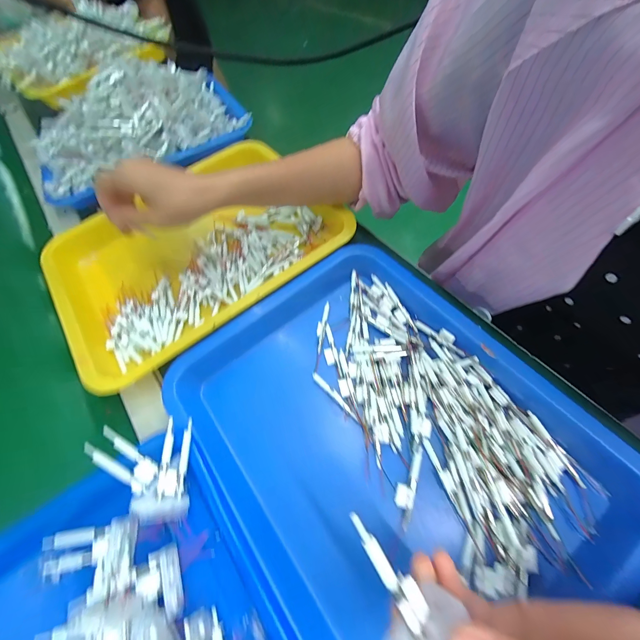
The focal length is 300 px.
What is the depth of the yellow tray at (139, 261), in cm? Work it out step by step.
Endpoints: (77, 375), (349, 211)
Real span ~ 40.9 cm
Span in the image = sqrt((349 - 77)**2 + (375 - 211)**2) = 318 px
Depth = focal length * real span / span in the image = 300 * 40.9 / 318 = 38.6 cm
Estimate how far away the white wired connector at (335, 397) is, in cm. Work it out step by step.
Endpoints: (312, 373), (357, 418)
Real span ~ 5.9 cm
Span in the image = sqrt((357 - 312)**2 + (418 - 373)**2) = 64 px
Depth = focal length * real span / span in the image = 300 * 5.9 / 64 = 27.7 cm
